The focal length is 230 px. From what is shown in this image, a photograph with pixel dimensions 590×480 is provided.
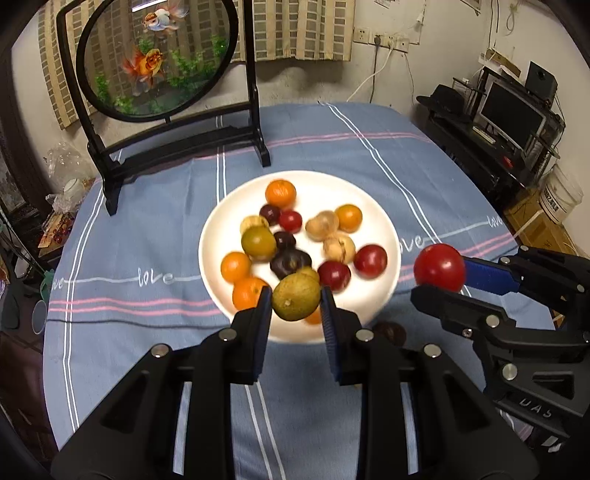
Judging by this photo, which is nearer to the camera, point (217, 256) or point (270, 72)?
point (217, 256)

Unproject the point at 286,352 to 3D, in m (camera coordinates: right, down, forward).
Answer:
(-0.009, 0.129, 0.224)

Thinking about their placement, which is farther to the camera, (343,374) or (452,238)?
(452,238)

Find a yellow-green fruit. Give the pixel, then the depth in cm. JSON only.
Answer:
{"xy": [296, 297], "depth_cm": 11.1}

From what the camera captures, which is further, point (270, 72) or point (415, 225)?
point (270, 72)

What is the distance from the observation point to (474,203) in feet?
1.15

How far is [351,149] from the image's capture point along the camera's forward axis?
430mm

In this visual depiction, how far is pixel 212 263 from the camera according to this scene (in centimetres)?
26.3

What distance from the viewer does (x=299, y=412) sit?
0.18m

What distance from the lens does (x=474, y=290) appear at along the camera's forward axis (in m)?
0.25

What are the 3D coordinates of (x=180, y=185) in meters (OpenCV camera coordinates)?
(-0.214, -0.091, 0.380)

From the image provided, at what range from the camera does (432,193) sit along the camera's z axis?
36.1cm

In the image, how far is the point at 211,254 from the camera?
27.0 cm

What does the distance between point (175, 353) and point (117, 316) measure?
0.26 metres

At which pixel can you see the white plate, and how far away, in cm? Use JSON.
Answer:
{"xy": [372, 207], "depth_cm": 31.2}

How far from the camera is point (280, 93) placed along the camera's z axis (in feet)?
3.09

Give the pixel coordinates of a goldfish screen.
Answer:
(159,55)

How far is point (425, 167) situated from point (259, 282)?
0.40 meters

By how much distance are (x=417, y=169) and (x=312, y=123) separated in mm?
261

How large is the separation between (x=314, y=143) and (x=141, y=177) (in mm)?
385
